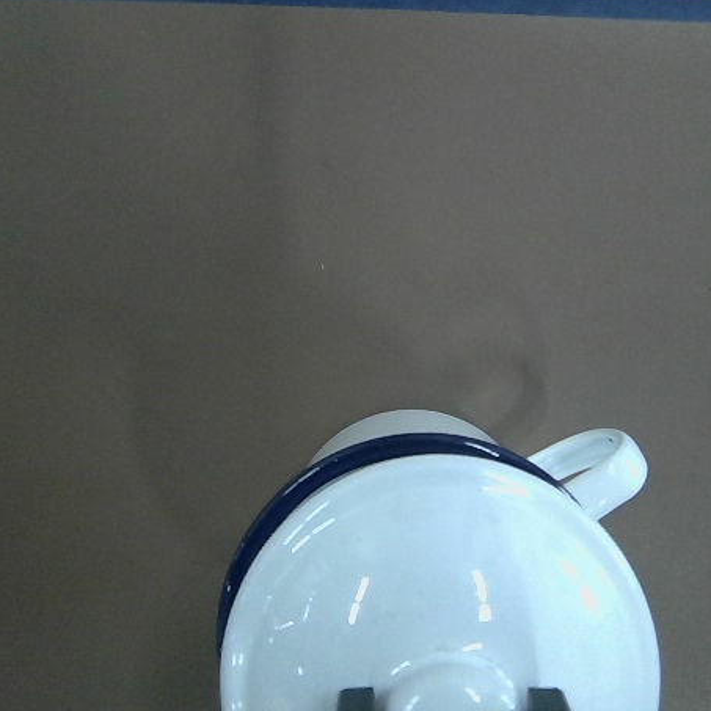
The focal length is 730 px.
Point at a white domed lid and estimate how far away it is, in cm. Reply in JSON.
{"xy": [448, 584], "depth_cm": 14.9}
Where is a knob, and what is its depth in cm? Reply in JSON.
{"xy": [448, 681], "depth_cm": 14.1}
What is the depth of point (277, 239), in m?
0.29
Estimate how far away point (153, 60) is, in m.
0.29
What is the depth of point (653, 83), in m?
0.29
